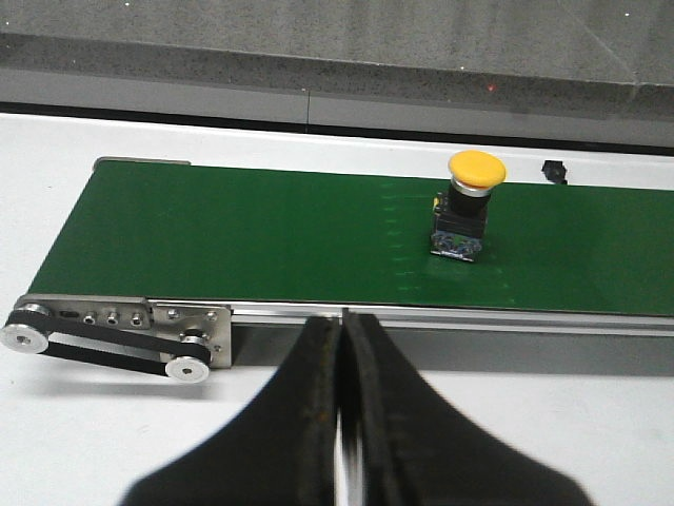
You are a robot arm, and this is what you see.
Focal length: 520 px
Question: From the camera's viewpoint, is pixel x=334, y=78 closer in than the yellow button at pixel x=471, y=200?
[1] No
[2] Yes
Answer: 1

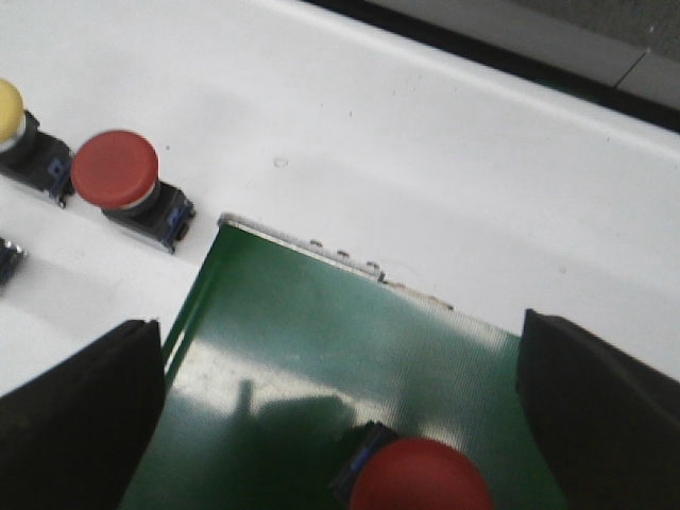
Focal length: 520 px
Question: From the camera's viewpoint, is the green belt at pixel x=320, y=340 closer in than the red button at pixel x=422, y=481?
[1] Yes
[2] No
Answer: 2

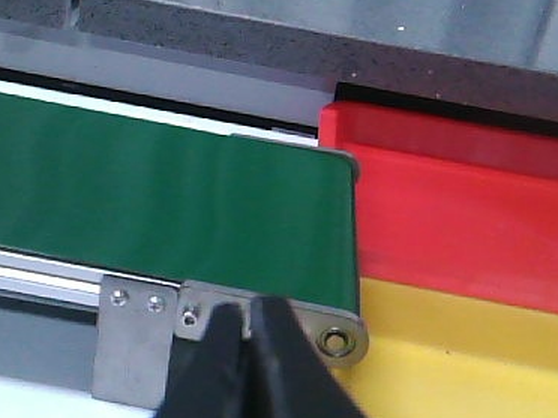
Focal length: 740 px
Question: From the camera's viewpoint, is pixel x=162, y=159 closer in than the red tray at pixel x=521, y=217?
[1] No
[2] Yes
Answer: 2

